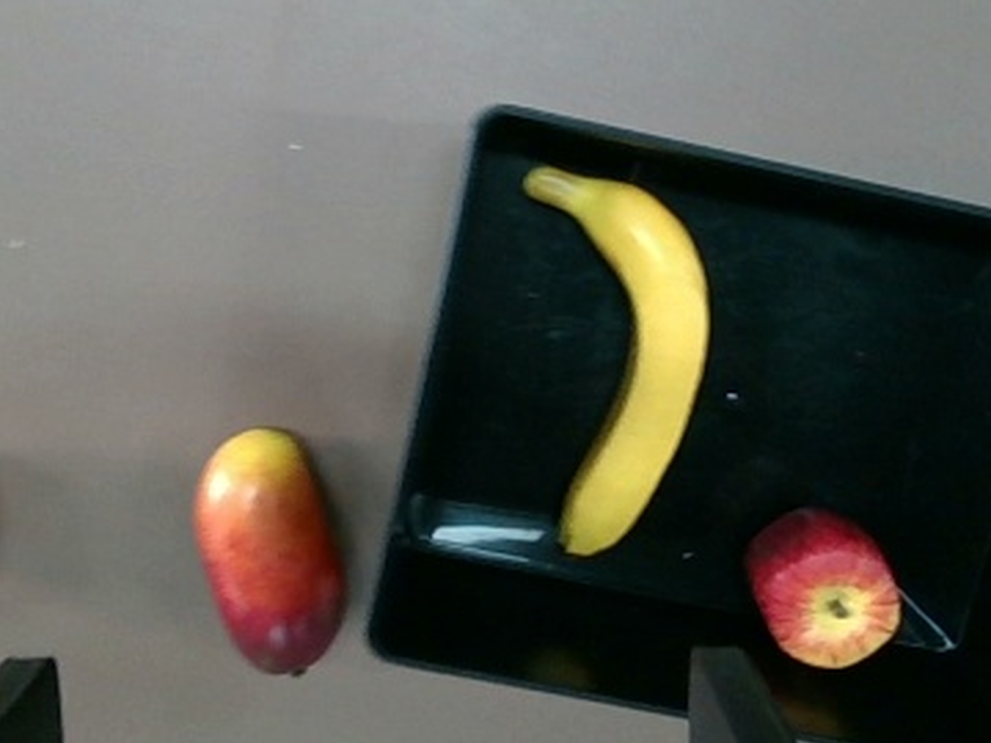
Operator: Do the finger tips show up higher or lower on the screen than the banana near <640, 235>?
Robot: Lower.
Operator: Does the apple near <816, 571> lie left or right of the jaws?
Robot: Right.
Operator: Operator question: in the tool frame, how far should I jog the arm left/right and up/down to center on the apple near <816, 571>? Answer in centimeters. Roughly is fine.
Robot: 18 centimeters to the right, 10 centimeters down.
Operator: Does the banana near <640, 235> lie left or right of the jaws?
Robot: Right.
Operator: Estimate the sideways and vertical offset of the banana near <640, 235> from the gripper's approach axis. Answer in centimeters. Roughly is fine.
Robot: 10 centimeters to the right, 5 centimeters up.
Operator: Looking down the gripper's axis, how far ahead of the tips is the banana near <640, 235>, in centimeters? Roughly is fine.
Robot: 34 centimeters.
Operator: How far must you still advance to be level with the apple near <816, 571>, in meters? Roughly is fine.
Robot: 0.32 meters.
